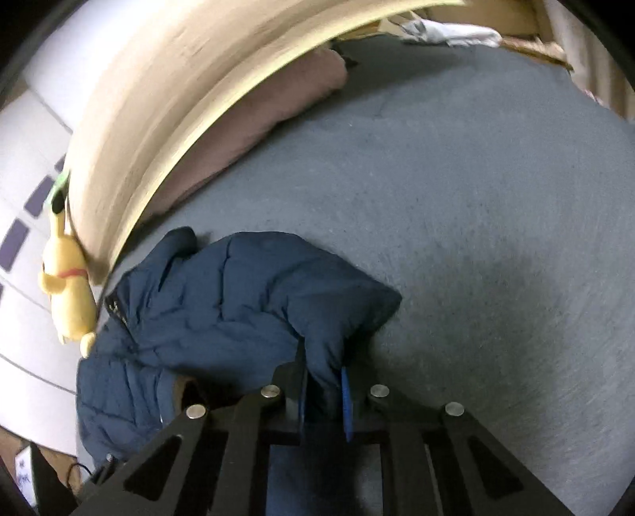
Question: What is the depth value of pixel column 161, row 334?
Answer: 16.8 centimeters

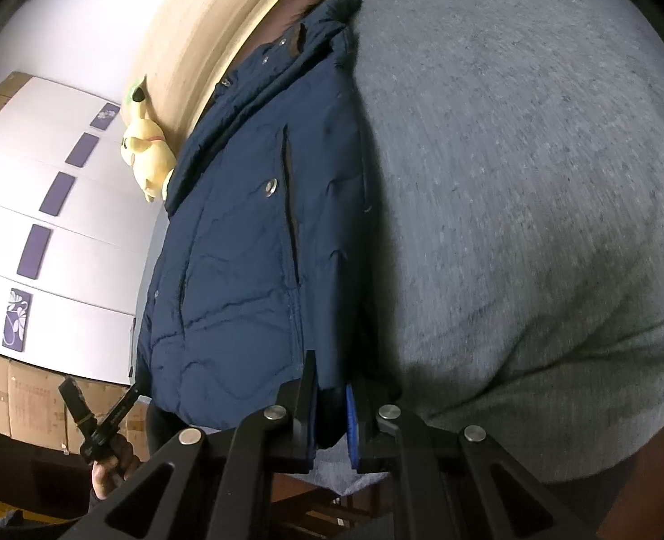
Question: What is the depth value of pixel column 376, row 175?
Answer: 14.9 centimeters

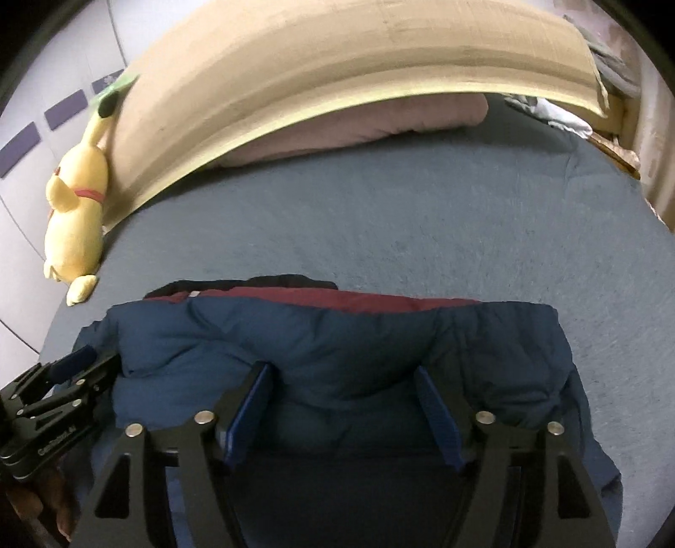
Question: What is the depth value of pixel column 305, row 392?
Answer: 11.2 centimeters

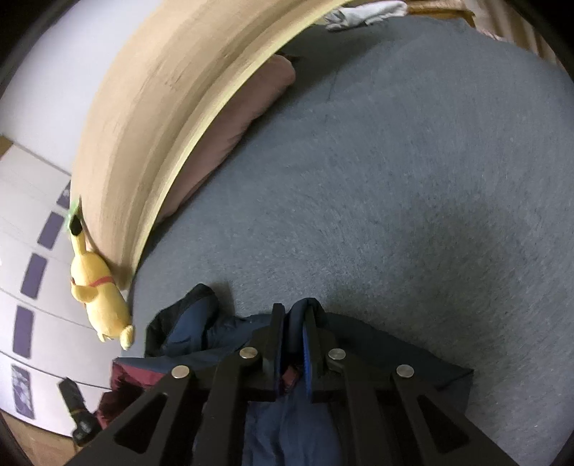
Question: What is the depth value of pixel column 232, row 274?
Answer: 26.5 centimeters

